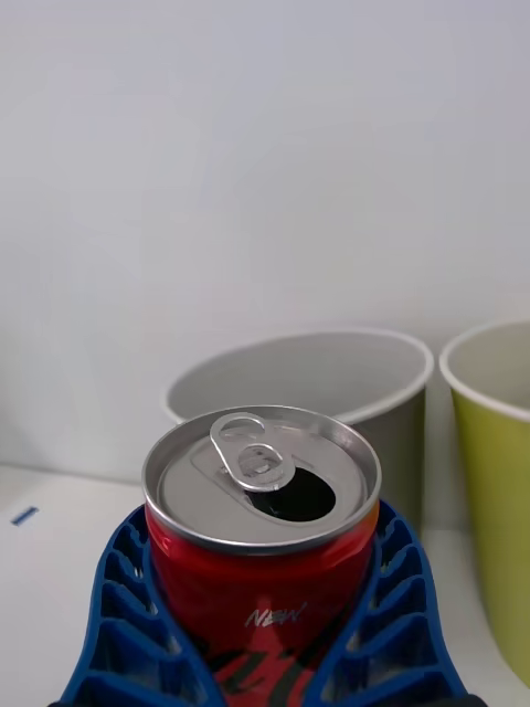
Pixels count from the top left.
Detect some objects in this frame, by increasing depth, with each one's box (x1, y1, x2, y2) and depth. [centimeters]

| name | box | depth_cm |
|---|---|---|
| green paper cup | [439, 321, 530, 686] | 32.8 |
| gray paper cup | [163, 328, 434, 529] | 38.4 |

